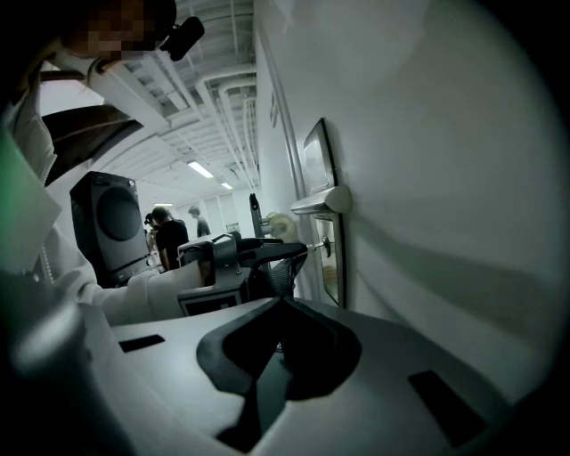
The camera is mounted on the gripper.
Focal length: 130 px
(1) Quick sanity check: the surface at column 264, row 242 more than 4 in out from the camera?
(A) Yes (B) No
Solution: A
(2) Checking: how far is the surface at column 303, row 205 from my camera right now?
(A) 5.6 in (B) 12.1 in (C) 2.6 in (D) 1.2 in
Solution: A
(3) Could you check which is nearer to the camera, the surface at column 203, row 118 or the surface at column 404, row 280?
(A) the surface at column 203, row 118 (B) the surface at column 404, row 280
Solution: B
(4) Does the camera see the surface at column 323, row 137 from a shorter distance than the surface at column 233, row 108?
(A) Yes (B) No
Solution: A
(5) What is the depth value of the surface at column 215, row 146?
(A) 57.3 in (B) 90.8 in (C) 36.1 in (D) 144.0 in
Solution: B
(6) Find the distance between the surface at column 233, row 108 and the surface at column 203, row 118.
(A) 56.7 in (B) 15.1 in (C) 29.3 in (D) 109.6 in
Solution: B
